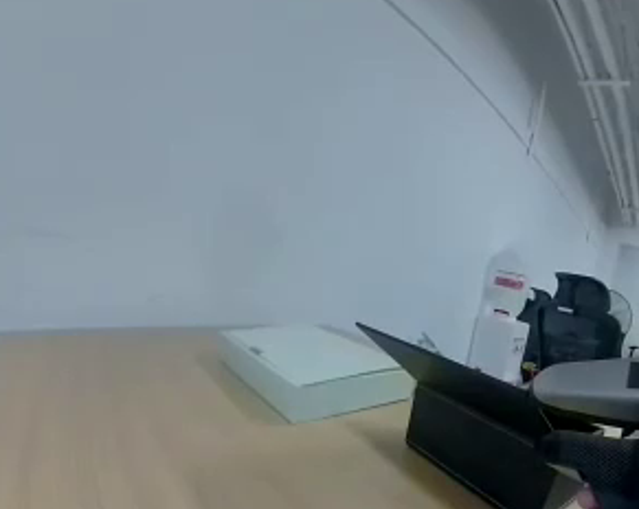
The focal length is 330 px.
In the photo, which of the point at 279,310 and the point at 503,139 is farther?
the point at 503,139

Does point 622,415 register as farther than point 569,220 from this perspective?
No

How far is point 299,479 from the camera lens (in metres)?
0.291

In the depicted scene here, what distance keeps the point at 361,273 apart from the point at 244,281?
19.48 inches

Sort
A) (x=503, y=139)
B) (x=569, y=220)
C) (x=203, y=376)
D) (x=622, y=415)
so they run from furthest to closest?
(x=569, y=220), (x=503, y=139), (x=203, y=376), (x=622, y=415)

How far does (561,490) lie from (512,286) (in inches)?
77.45

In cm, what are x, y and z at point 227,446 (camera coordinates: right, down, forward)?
(-11.8, 21.0, 34.8)

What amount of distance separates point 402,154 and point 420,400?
130.7 cm

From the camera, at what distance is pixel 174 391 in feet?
1.605

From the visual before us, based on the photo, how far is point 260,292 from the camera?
3.734 ft

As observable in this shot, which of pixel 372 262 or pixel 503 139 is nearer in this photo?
pixel 372 262

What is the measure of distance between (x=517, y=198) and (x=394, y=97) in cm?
131.4

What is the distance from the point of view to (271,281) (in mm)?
1160

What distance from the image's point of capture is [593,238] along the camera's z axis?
11.528 feet

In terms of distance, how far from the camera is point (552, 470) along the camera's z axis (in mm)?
189

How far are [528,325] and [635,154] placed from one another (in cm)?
267.5

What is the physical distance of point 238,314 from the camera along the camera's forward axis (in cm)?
109.4

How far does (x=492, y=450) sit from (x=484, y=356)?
188.1 cm

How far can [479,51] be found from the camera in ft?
5.780

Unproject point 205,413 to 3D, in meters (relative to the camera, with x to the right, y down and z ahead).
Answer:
(-0.166, 0.205, 0.428)

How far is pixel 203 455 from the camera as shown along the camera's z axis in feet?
1.067

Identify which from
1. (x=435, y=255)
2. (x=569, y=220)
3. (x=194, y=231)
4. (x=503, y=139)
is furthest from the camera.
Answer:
(x=569, y=220)

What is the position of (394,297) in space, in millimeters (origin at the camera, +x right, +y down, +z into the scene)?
(337, 191, 1503)
